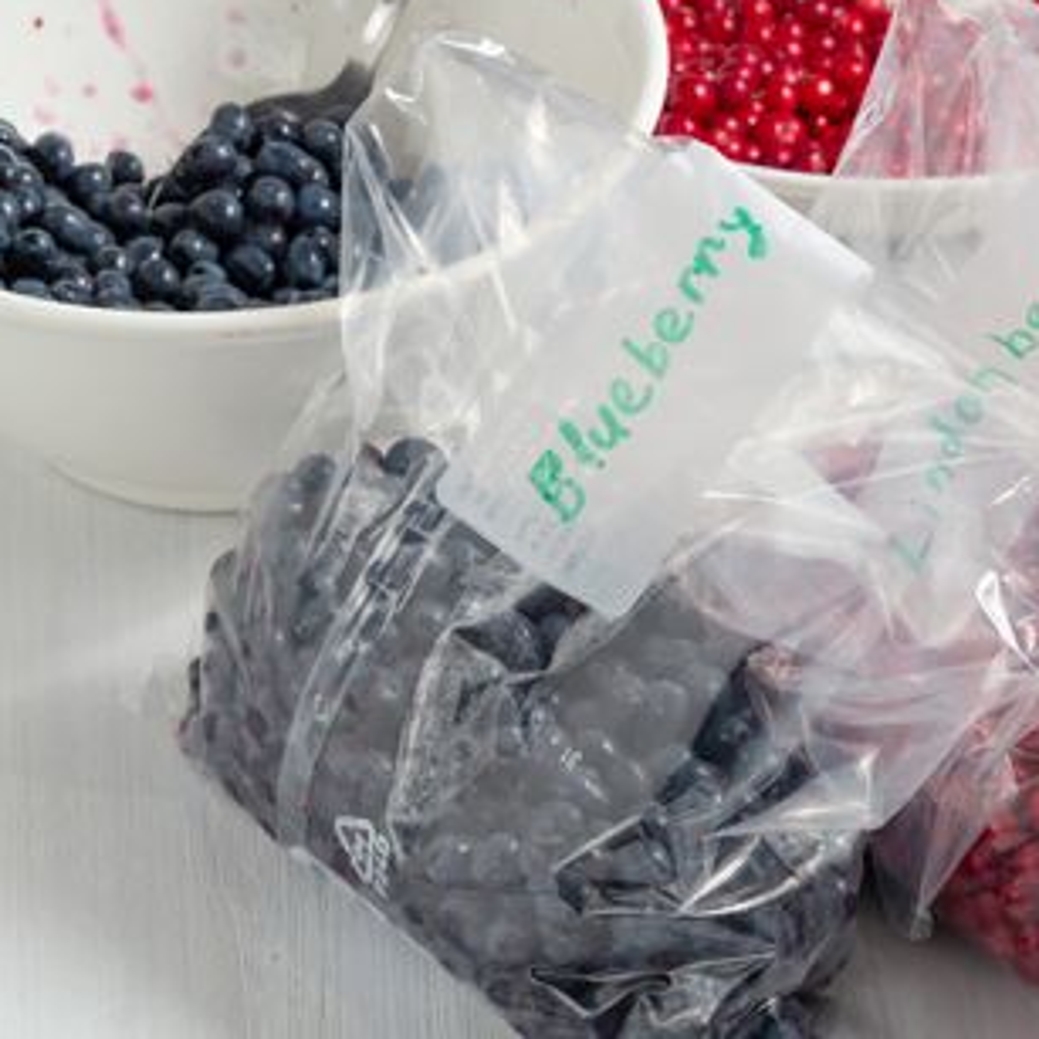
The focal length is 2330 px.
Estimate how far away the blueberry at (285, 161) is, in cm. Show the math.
Endpoints: (255, 152), (328, 178)
Physical size ≈ 2.8 cm
Size in pixels = √((328 - 255)² + (178 - 152)²) = 77 px
Depth = focal length · physical size / size in pixels = 2330 · 2.8 / 77 = 84.7 cm
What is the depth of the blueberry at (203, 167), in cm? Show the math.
Endpoints: (173, 167), (239, 167)
Physical size ≈ 2.4 cm
Size in pixels = 239 - 173 = 66 px
Depth = focal length · physical size / size in pixels = 2330 · 2.4 / 66 = 84.7 cm
